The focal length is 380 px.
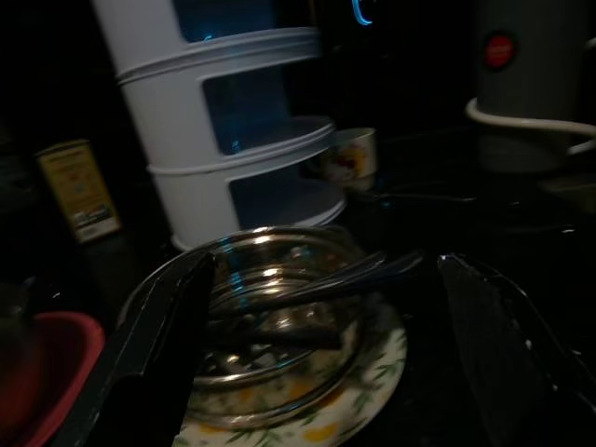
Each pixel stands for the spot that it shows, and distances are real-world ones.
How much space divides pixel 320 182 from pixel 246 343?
35.7 cm

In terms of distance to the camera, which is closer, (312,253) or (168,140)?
(312,253)

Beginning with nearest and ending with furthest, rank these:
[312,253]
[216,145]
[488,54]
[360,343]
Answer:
[360,343]
[312,253]
[216,145]
[488,54]

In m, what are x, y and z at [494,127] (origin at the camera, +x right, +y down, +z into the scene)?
(0.263, -0.124, 0.512)

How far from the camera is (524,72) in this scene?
0.47 meters

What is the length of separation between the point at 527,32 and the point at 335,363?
17.66 inches

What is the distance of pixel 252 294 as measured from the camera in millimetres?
305

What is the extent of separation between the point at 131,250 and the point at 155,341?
511mm

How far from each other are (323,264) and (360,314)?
5.3cm

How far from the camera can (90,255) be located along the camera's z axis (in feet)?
1.79

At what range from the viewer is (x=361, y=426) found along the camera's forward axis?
205 millimetres

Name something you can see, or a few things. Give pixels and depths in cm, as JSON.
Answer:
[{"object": "bowl", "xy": [278, 307], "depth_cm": 26.7}]

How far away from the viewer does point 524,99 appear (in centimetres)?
47.6

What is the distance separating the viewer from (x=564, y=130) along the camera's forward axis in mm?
463

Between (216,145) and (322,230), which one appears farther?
(216,145)

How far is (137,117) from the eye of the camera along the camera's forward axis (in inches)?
16.37

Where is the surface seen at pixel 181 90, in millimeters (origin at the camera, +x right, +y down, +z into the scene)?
(-113, -124, 368)

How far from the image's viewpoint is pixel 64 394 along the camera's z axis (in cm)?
26.2
